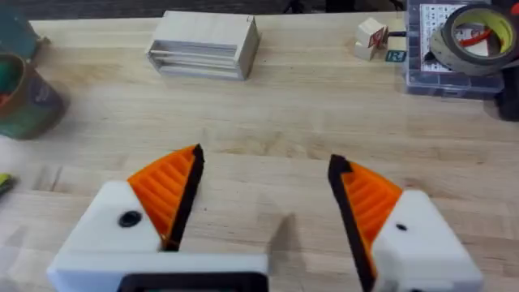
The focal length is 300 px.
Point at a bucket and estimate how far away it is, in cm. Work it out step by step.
Pixel: (31, 105)
Edges: (32, 66), (32, 137)
Size in pixels = 137 - 66 = 71 px
Physical size ≈ 13.1 cm
Distance from the camera = focal length × physical size / size in pixels = 300 × 13.1 / 71 = 55.4 cm
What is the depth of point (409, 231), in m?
0.15
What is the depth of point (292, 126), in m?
0.49
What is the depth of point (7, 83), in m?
0.51
